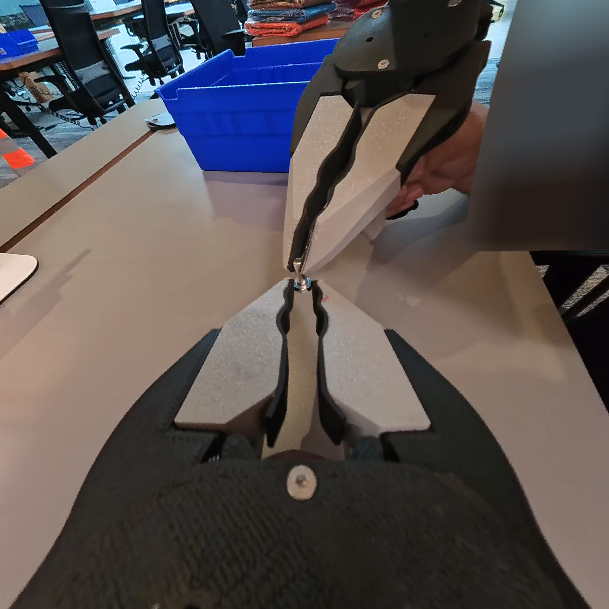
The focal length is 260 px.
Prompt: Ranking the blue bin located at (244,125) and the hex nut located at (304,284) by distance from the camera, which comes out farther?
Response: The blue bin.

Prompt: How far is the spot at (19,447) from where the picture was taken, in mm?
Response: 174 millimeters.

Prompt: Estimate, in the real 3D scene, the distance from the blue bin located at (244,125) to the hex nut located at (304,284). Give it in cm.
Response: 29.1 centimeters.

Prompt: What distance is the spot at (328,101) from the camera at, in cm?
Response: 14.4 centimeters.

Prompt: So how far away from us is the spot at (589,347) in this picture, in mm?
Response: 197 millimeters.

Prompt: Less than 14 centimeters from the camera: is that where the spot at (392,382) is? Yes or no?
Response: Yes.

